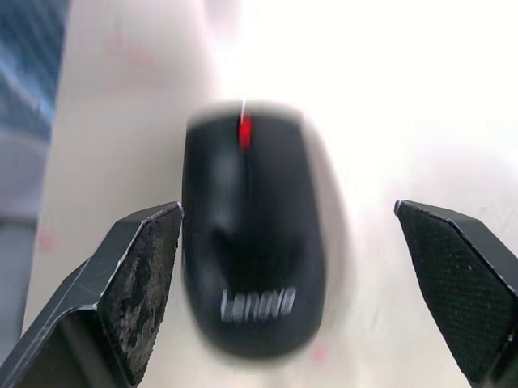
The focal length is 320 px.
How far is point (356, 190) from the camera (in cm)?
15.3
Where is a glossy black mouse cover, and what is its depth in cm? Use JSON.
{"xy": [254, 272], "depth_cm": 11.5}
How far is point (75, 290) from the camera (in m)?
0.06
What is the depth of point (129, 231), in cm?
6.8
